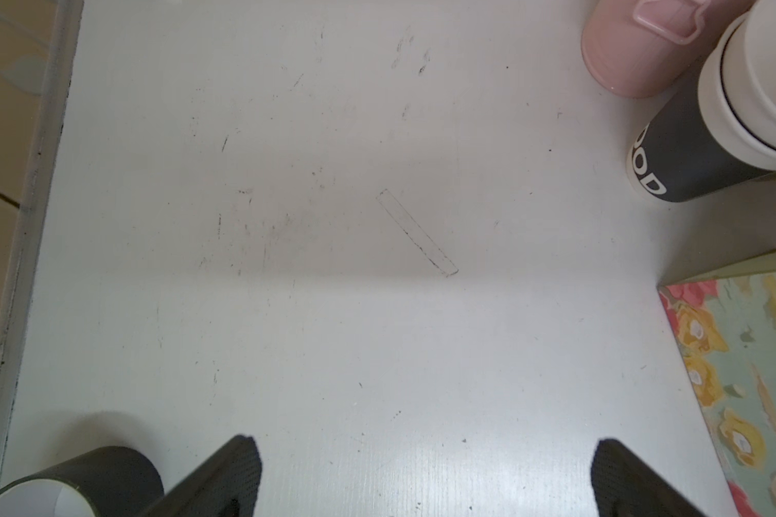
Q: If I wanted my jaws lined up with the pink tumbler, how far would I slide sideways, in cm?
A: right by 15.8 cm
Q: How far away along the pointing direction is the pink tumbler from the gripper fingertips, in cm?
A: 20.5 cm
